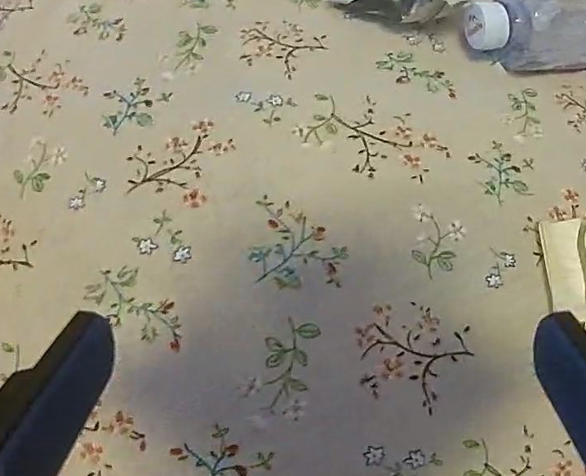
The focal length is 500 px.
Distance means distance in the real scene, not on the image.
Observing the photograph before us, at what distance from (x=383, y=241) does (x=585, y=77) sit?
0.692 ft

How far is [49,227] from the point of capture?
234mm

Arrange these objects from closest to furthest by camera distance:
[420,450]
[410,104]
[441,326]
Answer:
[420,450]
[441,326]
[410,104]

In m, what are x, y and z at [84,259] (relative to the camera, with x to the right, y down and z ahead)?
(-0.101, 0.012, 0.229)

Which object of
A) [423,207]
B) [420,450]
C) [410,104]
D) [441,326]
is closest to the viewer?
[420,450]

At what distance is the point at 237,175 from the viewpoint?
0.834ft

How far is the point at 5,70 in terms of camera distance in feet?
0.91

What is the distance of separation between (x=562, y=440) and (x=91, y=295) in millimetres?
232

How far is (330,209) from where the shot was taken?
0.818 feet

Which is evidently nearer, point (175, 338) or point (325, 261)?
point (175, 338)

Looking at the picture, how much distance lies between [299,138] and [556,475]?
8.56 inches

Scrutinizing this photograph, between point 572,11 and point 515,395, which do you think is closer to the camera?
point 515,395

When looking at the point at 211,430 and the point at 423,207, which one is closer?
the point at 211,430

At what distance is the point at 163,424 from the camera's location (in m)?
0.20

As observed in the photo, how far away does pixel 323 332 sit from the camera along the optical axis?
0.729 ft

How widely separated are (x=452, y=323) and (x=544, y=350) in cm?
12.5

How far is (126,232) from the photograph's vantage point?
9.31 inches

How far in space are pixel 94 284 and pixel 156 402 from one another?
0.205 ft

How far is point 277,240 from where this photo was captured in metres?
0.24

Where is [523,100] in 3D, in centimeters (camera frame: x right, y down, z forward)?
(14.8, -8.6, 29.1)

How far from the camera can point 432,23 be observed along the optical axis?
31.6 cm

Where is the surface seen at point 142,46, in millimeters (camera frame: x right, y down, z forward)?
(-96, -118, 290)

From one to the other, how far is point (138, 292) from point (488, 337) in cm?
16.4
